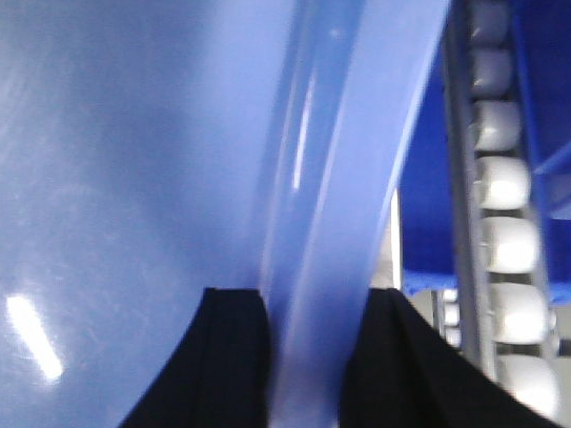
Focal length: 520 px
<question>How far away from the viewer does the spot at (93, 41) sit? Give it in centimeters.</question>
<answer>I'd say 18.7cm.</answer>
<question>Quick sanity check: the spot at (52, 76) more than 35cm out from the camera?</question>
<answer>No</answer>
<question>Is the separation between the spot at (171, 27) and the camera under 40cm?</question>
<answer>Yes</answer>
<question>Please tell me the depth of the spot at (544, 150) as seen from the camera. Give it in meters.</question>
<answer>Approximately 0.277m.</answer>
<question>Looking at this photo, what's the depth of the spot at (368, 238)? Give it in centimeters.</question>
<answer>I'd say 10.3cm.</answer>
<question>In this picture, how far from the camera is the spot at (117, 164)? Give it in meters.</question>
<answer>I'd say 0.189m.</answer>
